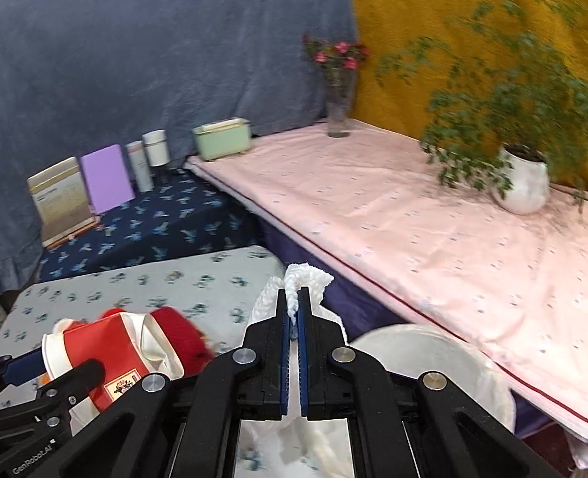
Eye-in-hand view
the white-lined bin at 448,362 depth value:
35 cm.
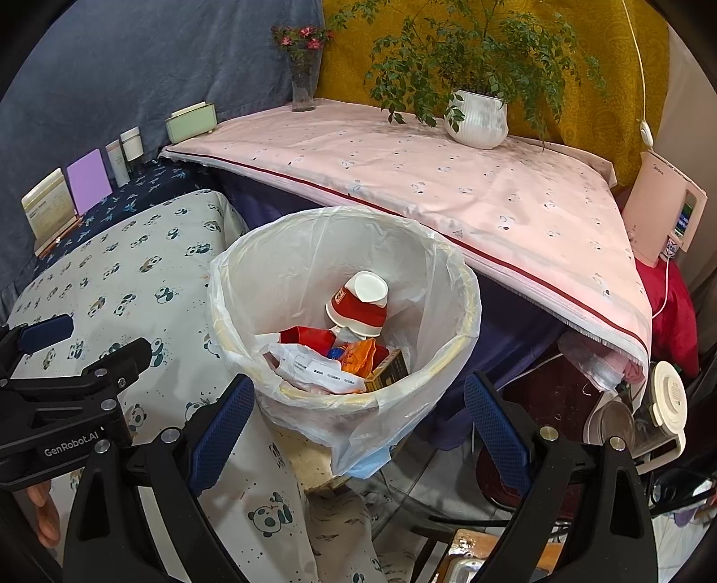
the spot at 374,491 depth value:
71 cm.
